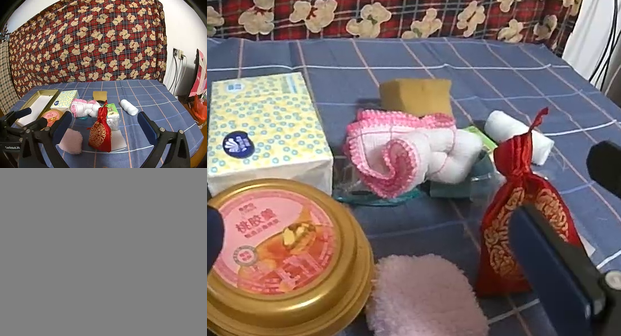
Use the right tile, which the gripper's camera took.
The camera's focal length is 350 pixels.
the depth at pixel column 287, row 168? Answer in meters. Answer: Pixel column 287, row 168 sits about 0.228 meters away.
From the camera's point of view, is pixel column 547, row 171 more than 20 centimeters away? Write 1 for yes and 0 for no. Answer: 1
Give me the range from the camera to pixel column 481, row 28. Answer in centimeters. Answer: 63.4 centimeters or so.
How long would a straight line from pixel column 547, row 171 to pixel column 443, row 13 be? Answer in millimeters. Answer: It's about 365 millimeters.
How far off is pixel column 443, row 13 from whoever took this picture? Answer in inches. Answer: I'd estimate 22.8 inches.
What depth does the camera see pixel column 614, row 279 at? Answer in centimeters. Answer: Estimated at 7.5 centimeters.
